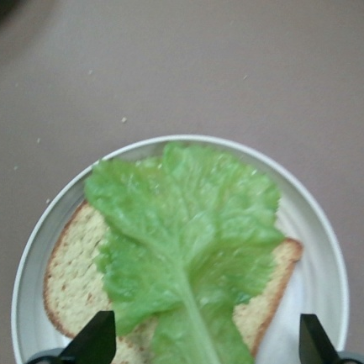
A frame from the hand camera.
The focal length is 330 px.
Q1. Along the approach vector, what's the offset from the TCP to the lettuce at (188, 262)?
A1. 13 millimeters

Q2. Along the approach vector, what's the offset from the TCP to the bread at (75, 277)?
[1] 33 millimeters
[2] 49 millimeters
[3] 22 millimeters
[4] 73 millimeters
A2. 1

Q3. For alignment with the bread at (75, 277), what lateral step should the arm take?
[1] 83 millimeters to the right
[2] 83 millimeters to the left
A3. 2

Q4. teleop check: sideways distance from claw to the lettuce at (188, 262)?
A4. 12 millimeters to the left

